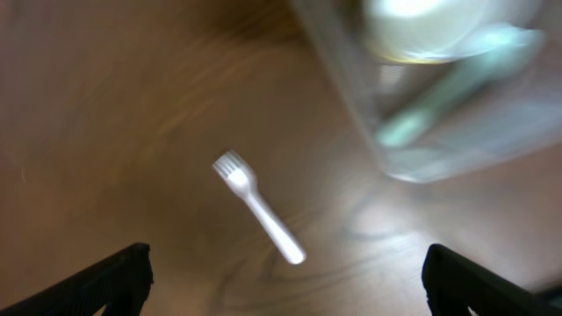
how far past pixel (x=438, y=78) is pixel (x=98, y=45), depth-wise
Reply in plain English.

Pixel (x=98, y=45) is more remote from the camera than pixel (x=438, y=78) by 5.9 centimetres.

Out of pixel (x=500, y=121) and pixel (x=75, y=287), which one is the farther away? Reply in plain English.

Of pixel (x=500, y=121) and pixel (x=75, y=287), the camera is farther from pixel (x=500, y=121).

Check which of pixel (x=56, y=203) and pixel (x=212, y=57) is farther from the camera. Reply in plain English.

Depth comparison of pixel (x=56, y=203) and pixel (x=212, y=57): the farther is pixel (x=56, y=203).

If you measured straight from pixel (x=56, y=203) to pixel (x=75, y=287) with a ruler, what would you get? Reply in plain English.

The straight-line distance between pixel (x=56, y=203) and pixel (x=75, y=287) is 43.8 centimetres.

distance camera pixel (x=410, y=210)
Reply in plain English.

As far as I can tell, pixel (x=410, y=210) is 32.0 centimetres from the camera.

Compute the norm of the vector from pixel (x=98, y=45) to pixel (x=212, y=57). Reply in plain English.

The actual distance between pixel (x=98, y=45) and pixel (x=212, y=57) is close to 15.1 centimetres.

